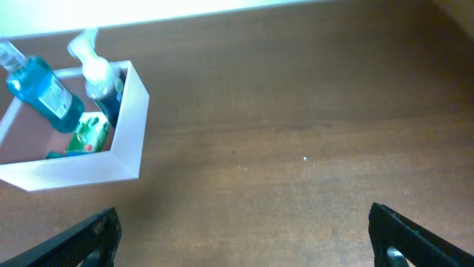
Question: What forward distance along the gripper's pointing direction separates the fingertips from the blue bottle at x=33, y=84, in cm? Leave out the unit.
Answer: 30.2

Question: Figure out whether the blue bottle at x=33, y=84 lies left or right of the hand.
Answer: left

